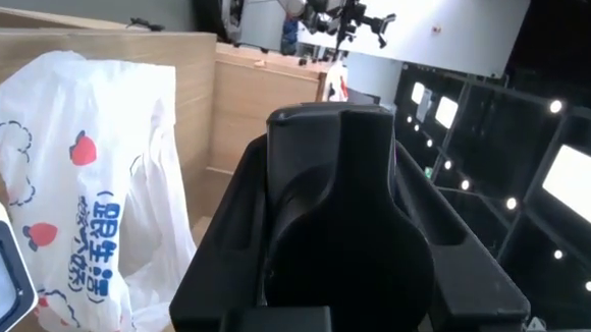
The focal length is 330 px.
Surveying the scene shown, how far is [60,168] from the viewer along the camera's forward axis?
28.8 centimetres

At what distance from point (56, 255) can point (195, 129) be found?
451 millimetres

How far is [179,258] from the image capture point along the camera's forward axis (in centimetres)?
47.3

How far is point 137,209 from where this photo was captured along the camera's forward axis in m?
0.46

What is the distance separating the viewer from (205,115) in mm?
771

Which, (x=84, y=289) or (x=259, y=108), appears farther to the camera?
(x=259, y=108)

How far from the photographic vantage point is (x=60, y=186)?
0.953 ft

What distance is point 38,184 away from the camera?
0.952 ft

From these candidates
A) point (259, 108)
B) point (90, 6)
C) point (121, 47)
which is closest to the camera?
point (121, 47)

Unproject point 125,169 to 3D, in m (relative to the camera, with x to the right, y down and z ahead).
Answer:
(-0.159, 0.003, 0.307)

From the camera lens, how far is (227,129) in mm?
835

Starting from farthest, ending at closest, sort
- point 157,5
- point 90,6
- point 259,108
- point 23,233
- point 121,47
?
point 157,5 > point 90,6 > point 259,108 > point 121,47 > point 23,233

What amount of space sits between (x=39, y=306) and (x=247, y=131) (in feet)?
1.87

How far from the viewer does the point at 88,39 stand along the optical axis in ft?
1.16

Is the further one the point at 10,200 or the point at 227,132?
the point at 227,132

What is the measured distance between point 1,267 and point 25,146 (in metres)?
0.10

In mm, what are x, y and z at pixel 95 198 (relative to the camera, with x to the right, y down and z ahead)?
(-180, 29, 293)

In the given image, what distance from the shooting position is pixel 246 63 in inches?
30.91

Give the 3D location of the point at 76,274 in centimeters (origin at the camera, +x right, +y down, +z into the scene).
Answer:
(-20.6, 10.2, 30.7)

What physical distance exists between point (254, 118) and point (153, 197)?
39.2 cm

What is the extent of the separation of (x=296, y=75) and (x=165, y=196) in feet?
1.45

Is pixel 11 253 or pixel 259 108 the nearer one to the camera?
pixel 11 253

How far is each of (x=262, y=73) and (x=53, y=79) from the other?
21.41 inches
